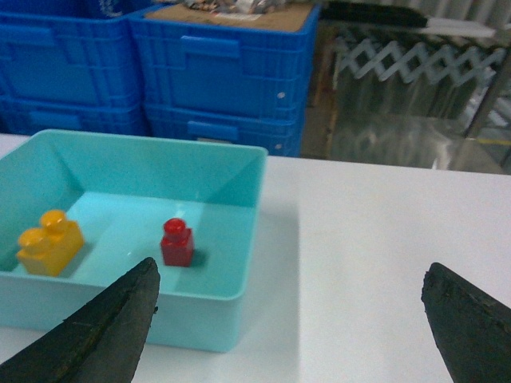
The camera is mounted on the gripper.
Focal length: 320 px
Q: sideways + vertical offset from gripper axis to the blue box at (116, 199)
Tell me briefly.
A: You'd move 230 mm left and 173 mm down.
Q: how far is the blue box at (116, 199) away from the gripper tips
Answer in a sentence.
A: The Euclidean distance from the gripper fingertips to the blue box at (116, 199) is 445 mm.
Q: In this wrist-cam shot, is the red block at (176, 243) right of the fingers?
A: no
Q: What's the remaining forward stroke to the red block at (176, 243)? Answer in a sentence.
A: The approach-axis offset between the TCP and the red block at (176, 243) is 216 mm.
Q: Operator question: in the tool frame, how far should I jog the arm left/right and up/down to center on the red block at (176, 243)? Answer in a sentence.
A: It's 107 mm left and 159 mm down in the gripper's frame.
